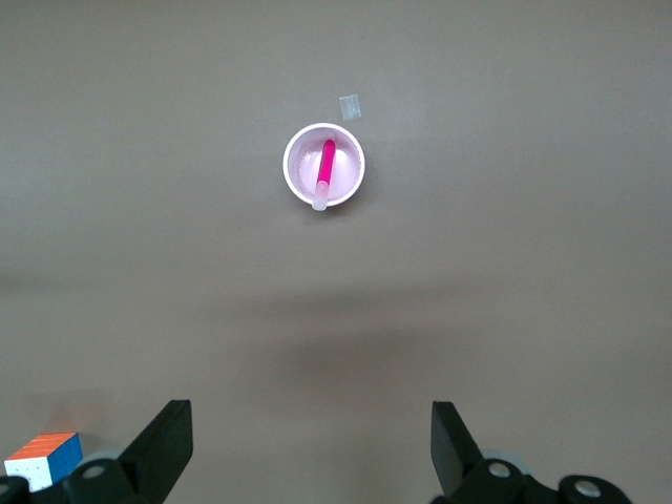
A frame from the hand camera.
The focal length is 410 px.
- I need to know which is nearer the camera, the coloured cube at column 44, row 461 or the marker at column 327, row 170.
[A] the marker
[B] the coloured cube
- [A]
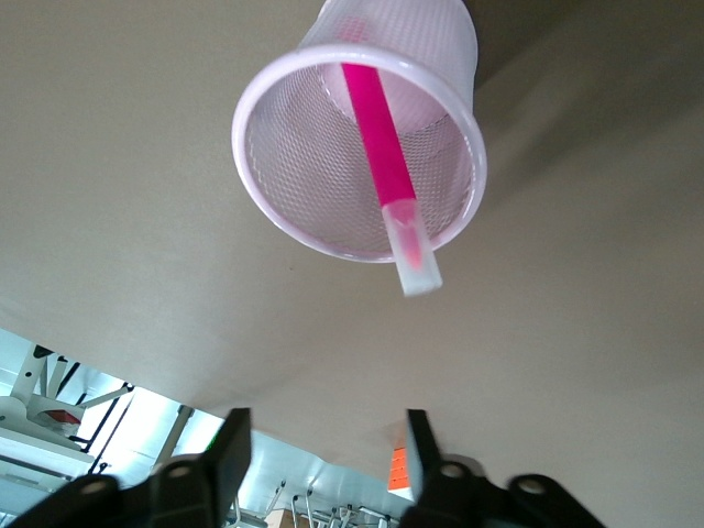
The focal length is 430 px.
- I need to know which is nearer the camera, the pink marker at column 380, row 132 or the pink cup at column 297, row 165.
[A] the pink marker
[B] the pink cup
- [A]
